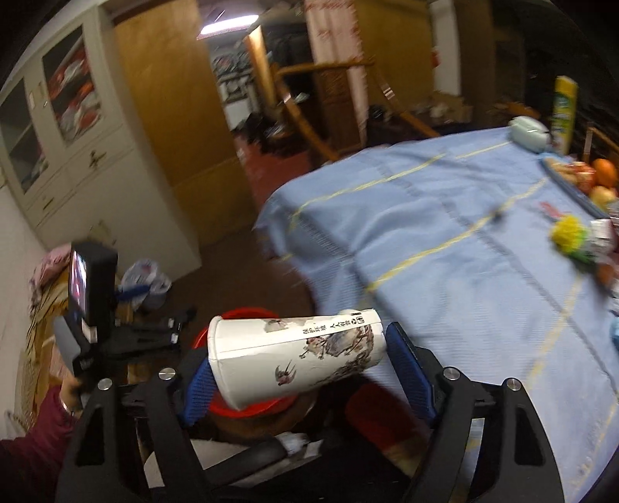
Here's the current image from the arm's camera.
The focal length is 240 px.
From the viewpoint of this photo, the printed paper cup at pixel (296, 358) is 9 centimeters away.
The photo places the blue cloth at pixel (445, 232) at a depth of 24 centimeters.
The z-distance from the camera to the spot at (416, 323) is 17 centimeters.
The distance from the camera to the spot at (252, 243) is 153 centimeters.
